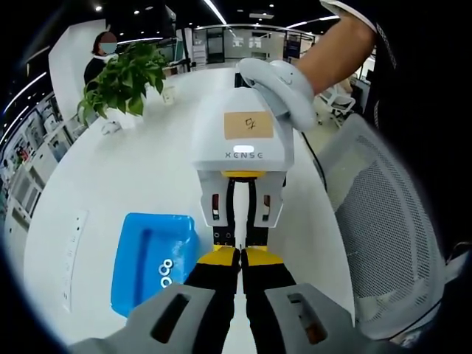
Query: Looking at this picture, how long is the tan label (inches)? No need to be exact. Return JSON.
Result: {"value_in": 1}
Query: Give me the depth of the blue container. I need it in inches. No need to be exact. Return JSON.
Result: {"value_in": 9}
